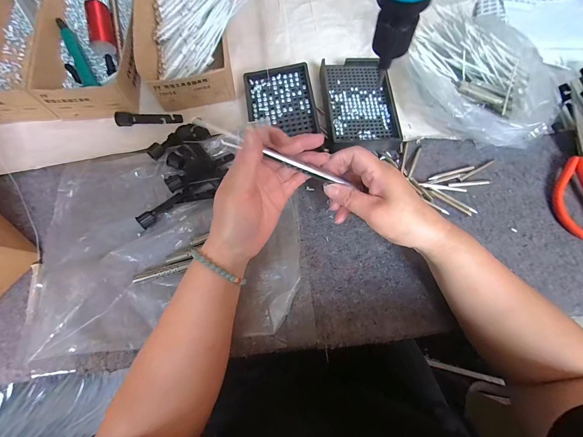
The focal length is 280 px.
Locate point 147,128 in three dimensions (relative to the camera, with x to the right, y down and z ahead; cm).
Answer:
(-19.6, -12.3, 37.6)

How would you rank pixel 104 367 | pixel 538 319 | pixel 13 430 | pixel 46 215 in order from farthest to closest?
pixel 13 430, pixel 46 215, pixel 104 367, pixel 538 319

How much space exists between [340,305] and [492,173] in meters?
0.263

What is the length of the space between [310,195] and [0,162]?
0.402 m

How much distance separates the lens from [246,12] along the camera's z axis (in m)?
0.445

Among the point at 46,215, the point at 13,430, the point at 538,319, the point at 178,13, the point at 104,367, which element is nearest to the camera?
the point at 538,319

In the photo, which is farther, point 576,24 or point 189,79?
point 576,24

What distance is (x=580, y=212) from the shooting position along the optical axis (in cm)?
34.2

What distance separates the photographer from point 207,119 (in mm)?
379

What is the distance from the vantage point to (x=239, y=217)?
234 millimetres

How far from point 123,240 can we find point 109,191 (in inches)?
2.70

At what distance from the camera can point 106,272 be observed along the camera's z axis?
30.5 centimetres

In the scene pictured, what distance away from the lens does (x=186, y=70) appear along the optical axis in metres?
0.363

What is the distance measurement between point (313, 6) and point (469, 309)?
482mm

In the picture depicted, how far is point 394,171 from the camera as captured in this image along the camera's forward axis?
0.841 ft

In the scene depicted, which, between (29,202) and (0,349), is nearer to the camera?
(0,349)

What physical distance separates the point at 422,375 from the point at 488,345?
0.259 meters

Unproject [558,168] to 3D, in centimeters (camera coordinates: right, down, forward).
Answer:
(34.2, -6.4, 35.5)

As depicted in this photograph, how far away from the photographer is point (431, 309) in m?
0.310

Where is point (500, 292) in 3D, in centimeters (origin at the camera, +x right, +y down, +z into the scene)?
(19.2, 6.8, 25.5)

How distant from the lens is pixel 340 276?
317mm

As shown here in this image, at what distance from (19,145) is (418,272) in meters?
0.534
